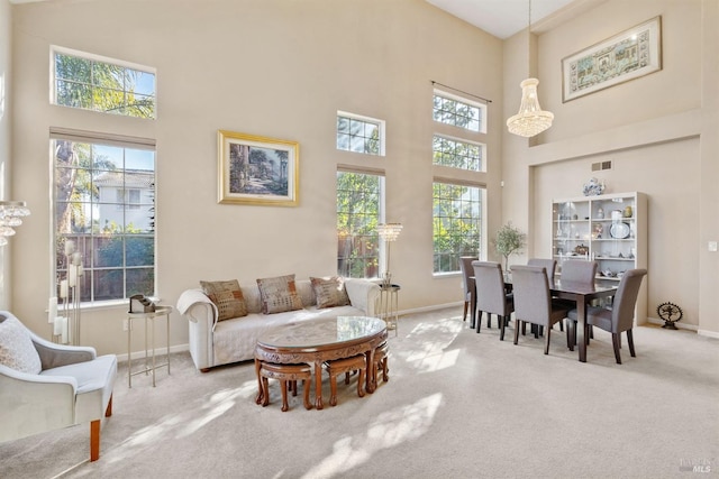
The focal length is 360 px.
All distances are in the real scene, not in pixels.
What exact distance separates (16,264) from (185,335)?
169 cm

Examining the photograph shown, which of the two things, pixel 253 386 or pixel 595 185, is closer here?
pixel 253 386

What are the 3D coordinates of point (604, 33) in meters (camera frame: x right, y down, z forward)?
(4.19, -3.53, 6.14)

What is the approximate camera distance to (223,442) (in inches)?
90.4

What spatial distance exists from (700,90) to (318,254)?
585 centimetres

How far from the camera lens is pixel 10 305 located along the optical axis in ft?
10.9

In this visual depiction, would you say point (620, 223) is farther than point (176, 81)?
Yes

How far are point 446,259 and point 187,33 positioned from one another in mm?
5141

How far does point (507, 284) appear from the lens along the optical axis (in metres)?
4.75

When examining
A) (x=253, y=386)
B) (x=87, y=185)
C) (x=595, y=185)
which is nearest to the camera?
(x=253, y=386)

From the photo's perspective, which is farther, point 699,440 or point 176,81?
point 176,81

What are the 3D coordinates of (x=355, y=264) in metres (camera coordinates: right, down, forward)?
(-0.06, 0.38, 5.56)

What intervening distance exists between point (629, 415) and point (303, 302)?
3347 millimetres

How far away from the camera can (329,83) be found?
5160mm

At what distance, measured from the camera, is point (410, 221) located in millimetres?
6012

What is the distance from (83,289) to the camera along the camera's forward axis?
3742mm

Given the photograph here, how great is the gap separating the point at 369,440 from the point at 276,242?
9.68 feet

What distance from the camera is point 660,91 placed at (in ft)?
18.0

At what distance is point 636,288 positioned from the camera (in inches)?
149

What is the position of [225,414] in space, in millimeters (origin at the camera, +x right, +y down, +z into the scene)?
(-990, 1293, 2654)

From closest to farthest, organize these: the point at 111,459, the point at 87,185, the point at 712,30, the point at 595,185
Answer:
the point at 111,459
the point at 87,185
the point at 712,30
the point at 595,185

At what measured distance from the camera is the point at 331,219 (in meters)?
5.19

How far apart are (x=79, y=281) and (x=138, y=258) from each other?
2.30 ft
